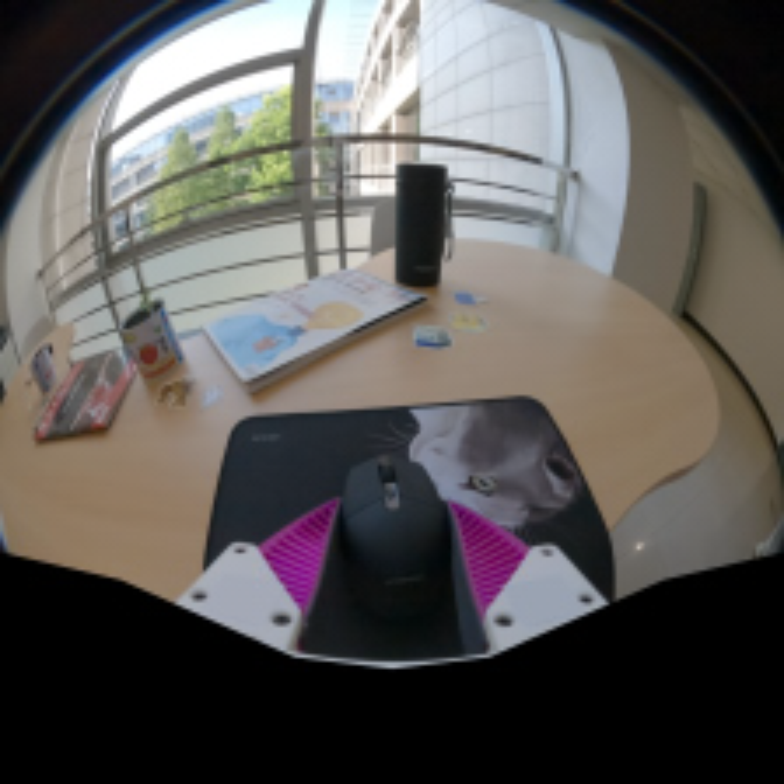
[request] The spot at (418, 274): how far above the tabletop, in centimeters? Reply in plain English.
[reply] It's 2.5 centimeters up.
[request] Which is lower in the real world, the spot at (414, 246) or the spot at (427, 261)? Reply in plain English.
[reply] The spot at (427, 261) is lower.
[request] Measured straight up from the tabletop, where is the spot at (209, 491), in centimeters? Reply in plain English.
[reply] It's 0.0 centimeters up.
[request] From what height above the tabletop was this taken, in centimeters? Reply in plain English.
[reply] The camera is at 19.9 centimeters.
